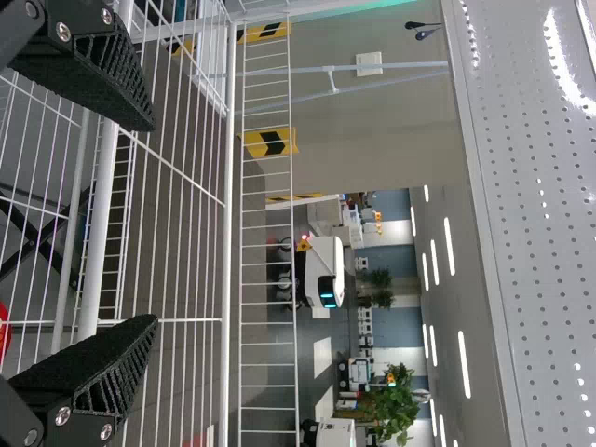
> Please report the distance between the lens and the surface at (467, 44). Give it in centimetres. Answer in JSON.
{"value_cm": 53.4}
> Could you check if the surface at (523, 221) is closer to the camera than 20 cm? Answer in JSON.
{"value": false}
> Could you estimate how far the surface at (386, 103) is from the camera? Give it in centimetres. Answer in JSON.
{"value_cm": 164.8}
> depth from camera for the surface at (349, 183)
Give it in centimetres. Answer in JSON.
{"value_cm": 221.6}
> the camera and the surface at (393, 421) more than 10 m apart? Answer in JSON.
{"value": false}
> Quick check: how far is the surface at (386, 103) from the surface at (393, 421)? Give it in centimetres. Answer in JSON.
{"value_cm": 758.3}
